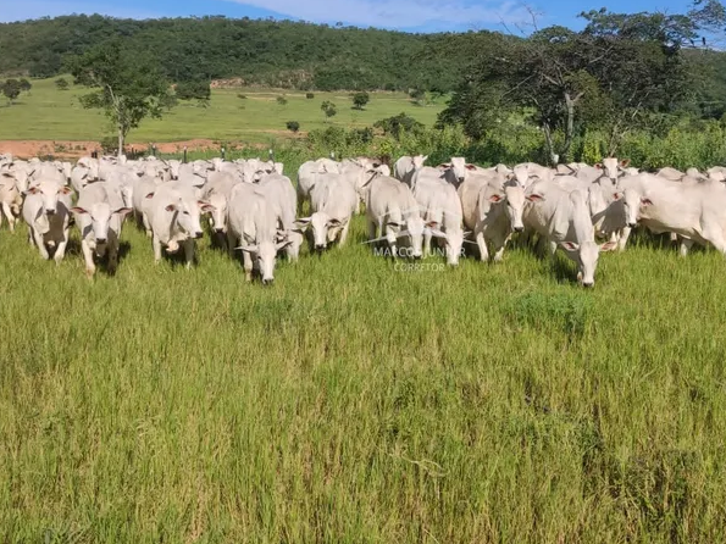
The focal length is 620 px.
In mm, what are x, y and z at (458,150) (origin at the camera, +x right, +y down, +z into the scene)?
(4613, -5875, 29529)

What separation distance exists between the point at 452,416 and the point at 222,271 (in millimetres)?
6195

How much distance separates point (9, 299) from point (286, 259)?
411 centimetres

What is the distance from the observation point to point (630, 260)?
1049 cm

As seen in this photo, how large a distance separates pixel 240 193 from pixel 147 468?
7.16 metres

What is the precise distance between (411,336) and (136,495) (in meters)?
3.56

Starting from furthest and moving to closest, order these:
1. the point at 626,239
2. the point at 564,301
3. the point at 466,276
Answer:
the point at 626,239 > the point at 466,276 > the point at 564,301

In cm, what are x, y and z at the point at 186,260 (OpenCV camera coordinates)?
(-310, -22, 1138)

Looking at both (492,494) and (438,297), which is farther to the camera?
(438,297)

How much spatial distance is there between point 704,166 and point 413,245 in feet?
52.0

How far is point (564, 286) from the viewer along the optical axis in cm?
889

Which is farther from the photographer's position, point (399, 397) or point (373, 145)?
point (373, 145)

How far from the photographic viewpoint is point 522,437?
14.8 ft

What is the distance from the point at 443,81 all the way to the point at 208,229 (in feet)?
116

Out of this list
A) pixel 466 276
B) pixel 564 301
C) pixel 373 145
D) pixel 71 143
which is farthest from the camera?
pixel 71 143

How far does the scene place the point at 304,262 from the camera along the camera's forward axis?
1063 cm

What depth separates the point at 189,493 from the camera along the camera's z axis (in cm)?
390

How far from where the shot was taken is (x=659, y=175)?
13.3 meters

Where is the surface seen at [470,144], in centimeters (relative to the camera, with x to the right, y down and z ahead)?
(520, -617, 2947)

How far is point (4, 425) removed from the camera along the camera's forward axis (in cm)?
477

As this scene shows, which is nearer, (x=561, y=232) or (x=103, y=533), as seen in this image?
(x=103, y=533)

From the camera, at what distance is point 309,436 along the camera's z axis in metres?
4.59

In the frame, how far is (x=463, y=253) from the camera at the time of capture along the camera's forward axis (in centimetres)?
1143
